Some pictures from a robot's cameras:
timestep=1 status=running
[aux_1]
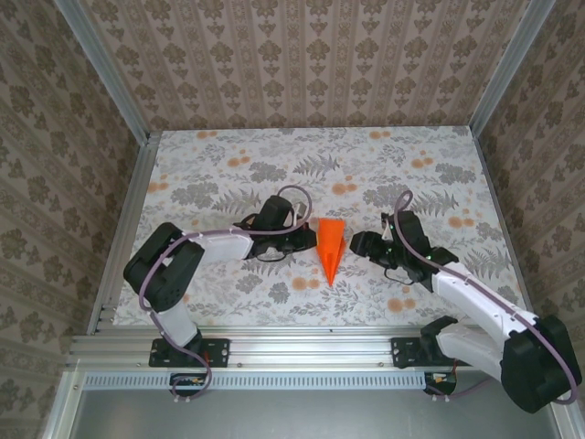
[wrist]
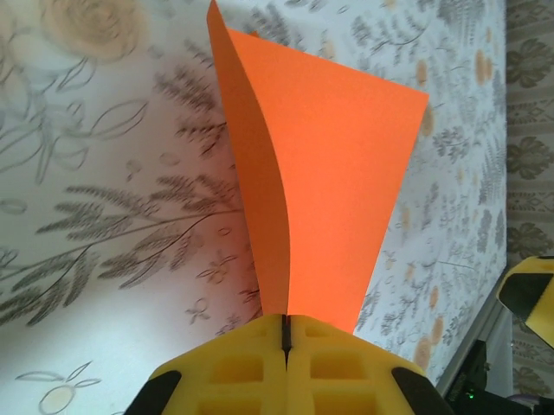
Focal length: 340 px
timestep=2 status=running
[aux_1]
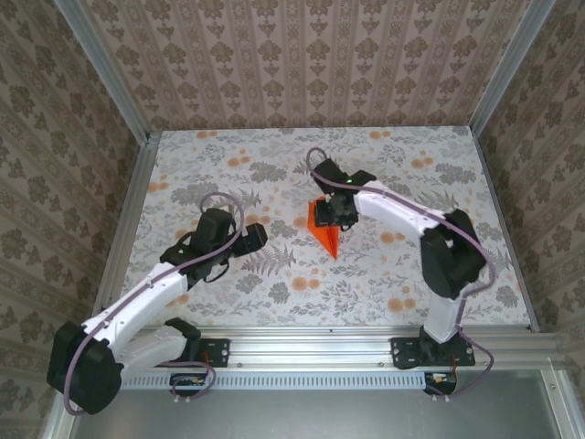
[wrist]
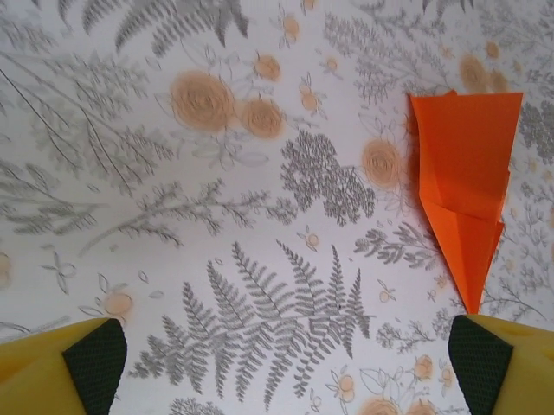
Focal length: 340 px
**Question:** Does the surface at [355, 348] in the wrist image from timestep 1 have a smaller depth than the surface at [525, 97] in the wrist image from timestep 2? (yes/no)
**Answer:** Yes.

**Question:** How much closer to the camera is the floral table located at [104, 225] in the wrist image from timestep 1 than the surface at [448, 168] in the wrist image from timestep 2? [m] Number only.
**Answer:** 0.17

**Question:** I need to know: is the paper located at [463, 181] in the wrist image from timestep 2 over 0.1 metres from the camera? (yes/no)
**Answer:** Yes.

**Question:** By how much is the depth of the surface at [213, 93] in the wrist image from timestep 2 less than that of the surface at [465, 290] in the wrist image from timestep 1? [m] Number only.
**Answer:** 0.17

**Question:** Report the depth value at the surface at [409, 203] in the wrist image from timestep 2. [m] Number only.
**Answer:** 0.28

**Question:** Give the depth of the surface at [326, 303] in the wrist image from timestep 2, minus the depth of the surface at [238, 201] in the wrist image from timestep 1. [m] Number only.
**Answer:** 0.09

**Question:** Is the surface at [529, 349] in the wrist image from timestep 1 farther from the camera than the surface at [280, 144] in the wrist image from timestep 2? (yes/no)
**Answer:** Yes.

